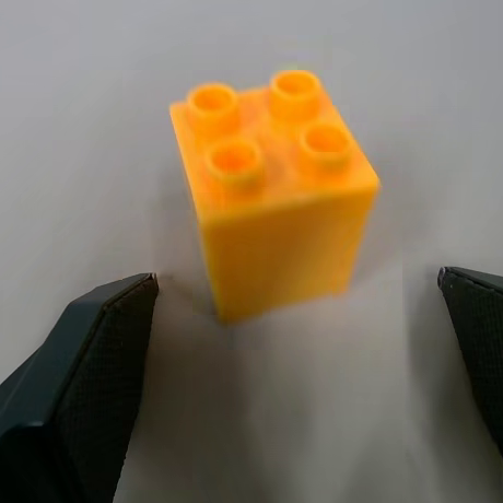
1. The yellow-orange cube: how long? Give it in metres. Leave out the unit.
0.049
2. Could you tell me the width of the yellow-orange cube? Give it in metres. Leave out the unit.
0.034
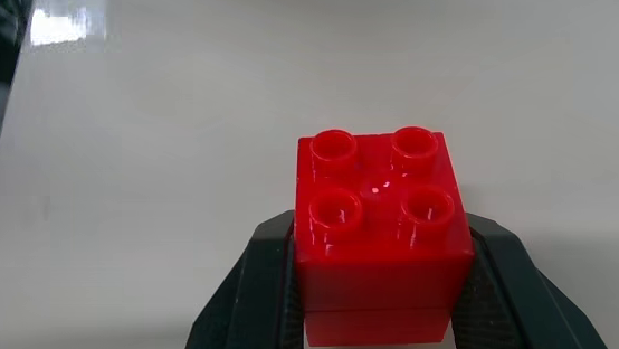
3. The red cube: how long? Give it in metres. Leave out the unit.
0.042
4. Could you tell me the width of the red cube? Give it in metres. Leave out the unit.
0.029
